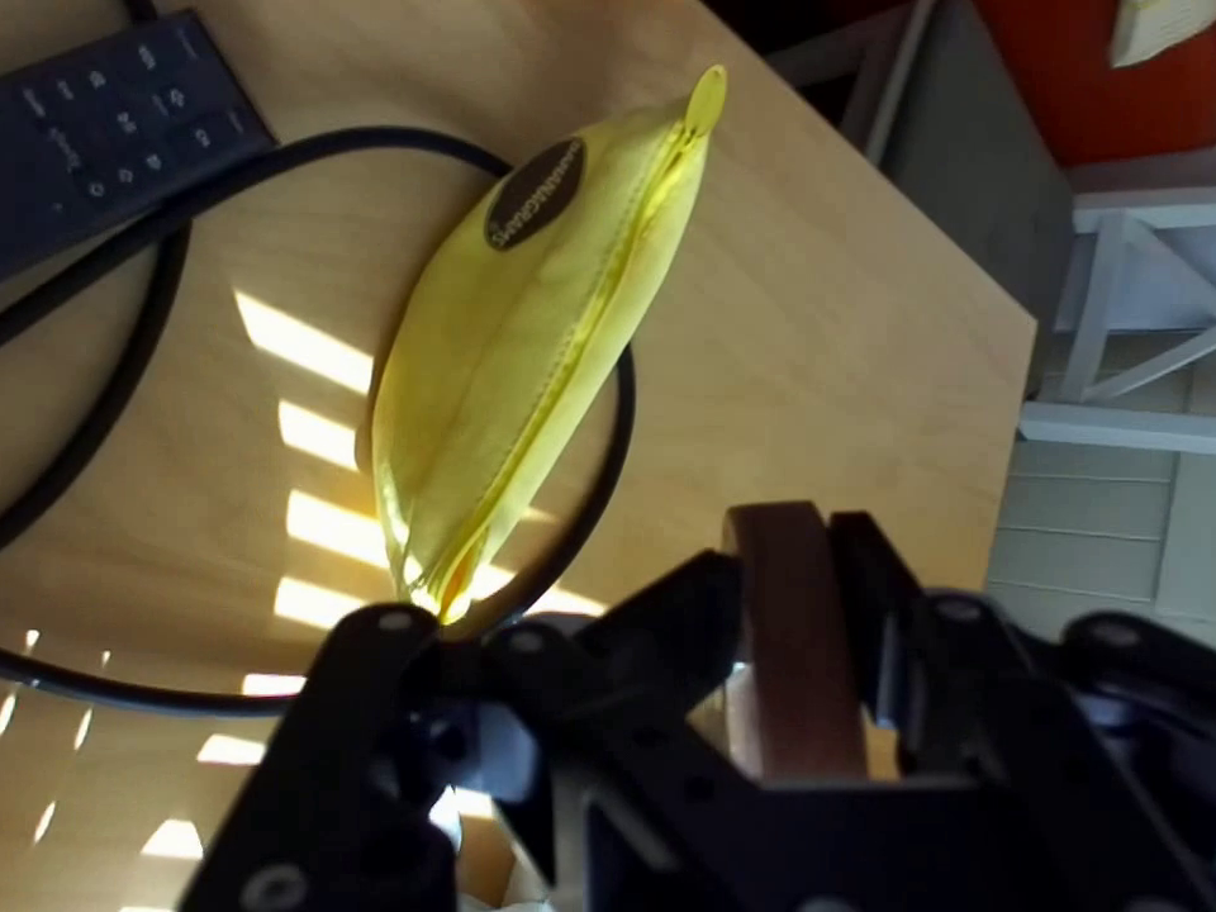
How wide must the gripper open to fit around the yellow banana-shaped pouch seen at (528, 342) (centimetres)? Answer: 8.0 cm
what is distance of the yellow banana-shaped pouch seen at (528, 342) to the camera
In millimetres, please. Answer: 317 mm
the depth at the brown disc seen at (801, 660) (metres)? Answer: 0.146 m
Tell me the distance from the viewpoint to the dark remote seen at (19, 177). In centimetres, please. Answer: 24.8 cm
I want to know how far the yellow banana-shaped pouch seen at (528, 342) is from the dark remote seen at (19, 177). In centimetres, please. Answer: 15.1 cm
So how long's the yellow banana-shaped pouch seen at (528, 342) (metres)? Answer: 0.185 m
